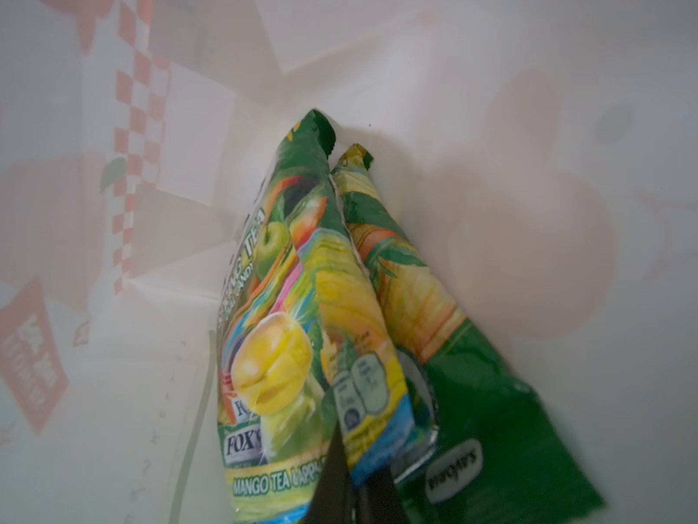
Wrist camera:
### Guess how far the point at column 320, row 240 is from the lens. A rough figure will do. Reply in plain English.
Around 11 cm.

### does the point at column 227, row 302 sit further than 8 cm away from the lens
Yep

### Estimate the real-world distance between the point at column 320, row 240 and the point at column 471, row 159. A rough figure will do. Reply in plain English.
Close to 7 cm.

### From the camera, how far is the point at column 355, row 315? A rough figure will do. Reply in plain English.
The camera is 9 cm from the point at column 355, row 315.

